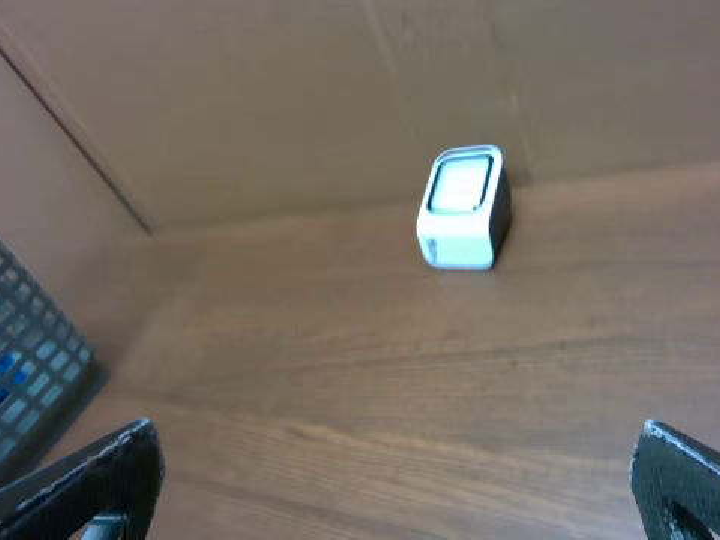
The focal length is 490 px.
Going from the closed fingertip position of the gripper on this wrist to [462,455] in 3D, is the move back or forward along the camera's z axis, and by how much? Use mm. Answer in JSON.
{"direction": "forward", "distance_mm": 297}

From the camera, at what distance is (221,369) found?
61.4cm

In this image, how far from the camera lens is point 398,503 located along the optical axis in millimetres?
385

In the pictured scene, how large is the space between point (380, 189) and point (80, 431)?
52.0cm

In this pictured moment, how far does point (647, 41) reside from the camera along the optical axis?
1.555ft

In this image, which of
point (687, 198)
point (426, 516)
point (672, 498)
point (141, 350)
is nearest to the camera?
point (672, 498)

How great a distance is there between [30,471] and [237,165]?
1.708 feet

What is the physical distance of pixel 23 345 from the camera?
1.969 feet

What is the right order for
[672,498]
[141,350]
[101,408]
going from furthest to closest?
1. [141,350]
2. [101,408]
3. [672,498]

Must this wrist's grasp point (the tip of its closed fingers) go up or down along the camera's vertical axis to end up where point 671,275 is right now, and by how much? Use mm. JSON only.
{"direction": "up", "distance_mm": 29}

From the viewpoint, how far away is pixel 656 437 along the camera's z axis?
84 millimetres

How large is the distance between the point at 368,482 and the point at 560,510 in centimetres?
15.6

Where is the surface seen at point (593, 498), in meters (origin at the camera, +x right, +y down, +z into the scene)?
(0.162, 0.159, 0.326)

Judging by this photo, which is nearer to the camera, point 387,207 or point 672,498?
point 672,498

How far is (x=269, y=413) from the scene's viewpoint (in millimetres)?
523

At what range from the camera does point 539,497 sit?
13.49 inches

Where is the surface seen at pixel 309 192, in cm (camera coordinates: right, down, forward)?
(-8.2, -12.9, 82.3)

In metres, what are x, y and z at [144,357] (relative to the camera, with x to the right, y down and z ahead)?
(-0.302, 0.124, 0.707)

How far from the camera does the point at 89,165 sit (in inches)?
41.54

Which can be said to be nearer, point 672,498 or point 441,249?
point 672,498

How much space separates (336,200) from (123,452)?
2.420 ft

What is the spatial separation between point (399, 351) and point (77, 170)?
87.9 cm

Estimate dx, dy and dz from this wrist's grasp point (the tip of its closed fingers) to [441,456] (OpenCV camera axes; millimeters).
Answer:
(62, 121, 305)

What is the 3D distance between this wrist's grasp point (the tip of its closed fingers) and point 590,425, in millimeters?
330

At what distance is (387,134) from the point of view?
2.234ft

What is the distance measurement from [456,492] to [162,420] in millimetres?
373

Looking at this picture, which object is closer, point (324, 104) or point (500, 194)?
point (500, 194)
